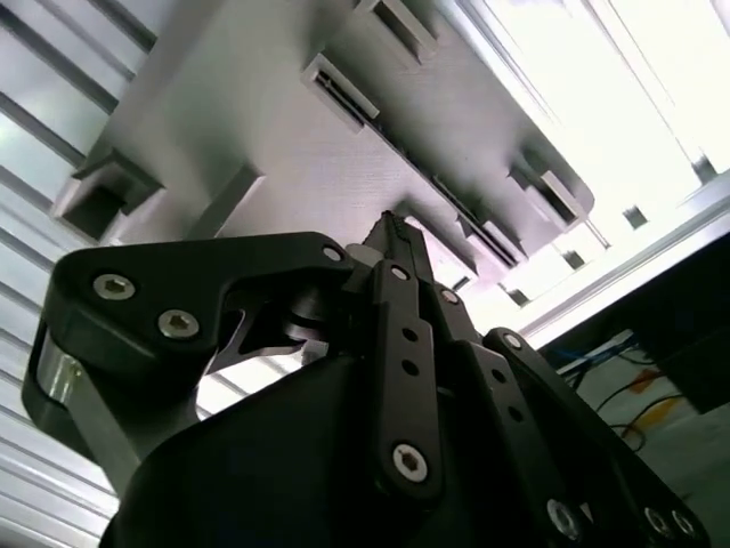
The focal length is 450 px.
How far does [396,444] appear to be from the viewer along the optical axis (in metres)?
0.068

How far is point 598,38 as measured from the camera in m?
0.205

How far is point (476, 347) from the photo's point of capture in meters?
0.104

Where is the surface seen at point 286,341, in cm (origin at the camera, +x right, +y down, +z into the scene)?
(-1.9, 1.8, 11.5)

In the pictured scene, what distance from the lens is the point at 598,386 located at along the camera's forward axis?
129.6 centimetres

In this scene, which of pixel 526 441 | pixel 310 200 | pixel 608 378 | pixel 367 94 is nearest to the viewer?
pixel 526 441

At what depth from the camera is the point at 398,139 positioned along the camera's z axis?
22.8cm

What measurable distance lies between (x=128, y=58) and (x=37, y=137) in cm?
7.3

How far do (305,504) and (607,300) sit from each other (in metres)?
0.274

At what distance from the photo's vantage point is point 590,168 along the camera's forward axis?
238 mm

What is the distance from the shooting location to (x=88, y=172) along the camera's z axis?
214 millimetres

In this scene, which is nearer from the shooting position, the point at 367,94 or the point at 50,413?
the point at 50,413

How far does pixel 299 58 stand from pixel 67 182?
0.121 metres

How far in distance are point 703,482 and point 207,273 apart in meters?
2.014

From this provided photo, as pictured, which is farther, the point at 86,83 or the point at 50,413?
the point at 86,83

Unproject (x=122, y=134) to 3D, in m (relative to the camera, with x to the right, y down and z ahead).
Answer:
(-0.125, -0.071, 0.232)

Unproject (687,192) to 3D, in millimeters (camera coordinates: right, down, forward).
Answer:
(176, -42, 243)

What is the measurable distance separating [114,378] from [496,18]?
21.1 cm

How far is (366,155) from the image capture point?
0.764ft

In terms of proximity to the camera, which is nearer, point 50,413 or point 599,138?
point 50,413

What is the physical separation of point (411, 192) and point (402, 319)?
0.153 m

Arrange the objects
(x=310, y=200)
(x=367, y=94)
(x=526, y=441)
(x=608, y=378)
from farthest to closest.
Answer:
(x=608, y=378) > (x=310, y=200) > (x=367, y=94) > (x=526, y=441)

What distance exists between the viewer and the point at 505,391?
92 millimetres
